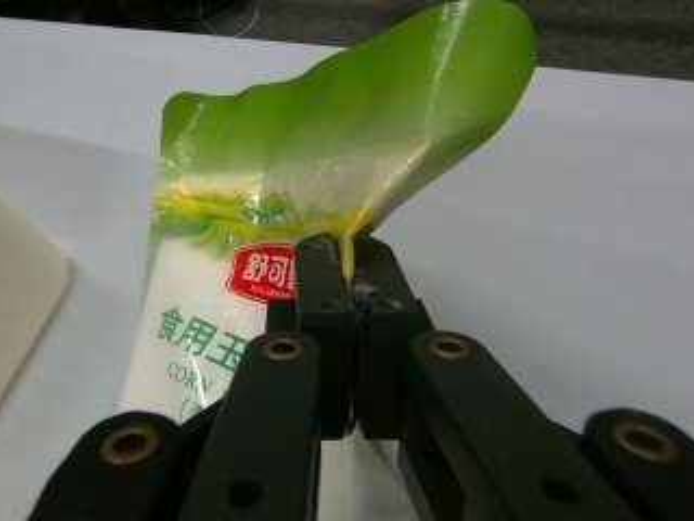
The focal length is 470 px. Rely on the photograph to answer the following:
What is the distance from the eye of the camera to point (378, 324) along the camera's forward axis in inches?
3.14

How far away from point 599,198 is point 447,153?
148 mm

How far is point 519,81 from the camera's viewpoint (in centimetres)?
9.6

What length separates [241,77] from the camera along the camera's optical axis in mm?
295

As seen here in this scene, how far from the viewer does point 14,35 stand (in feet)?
1.21

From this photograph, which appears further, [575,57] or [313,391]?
[575,57]

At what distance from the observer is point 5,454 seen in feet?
0.69

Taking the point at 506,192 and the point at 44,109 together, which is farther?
the point at 44,109

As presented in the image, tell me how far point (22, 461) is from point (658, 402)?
269mm

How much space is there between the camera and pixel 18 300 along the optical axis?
0.21 metres

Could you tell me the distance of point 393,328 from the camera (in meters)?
0.08

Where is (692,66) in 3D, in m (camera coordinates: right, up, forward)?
(0.734, 0.414, 1.056)

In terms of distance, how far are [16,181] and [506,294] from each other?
307 millimetres

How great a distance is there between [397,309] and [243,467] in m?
0.04

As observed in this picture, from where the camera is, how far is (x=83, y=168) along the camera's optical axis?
28.7 centimetres

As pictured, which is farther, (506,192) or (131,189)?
(131,189)

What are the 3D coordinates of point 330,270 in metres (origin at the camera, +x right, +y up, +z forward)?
(-0.003, -0.002, 0.093)

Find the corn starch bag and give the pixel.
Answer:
(209, 326)
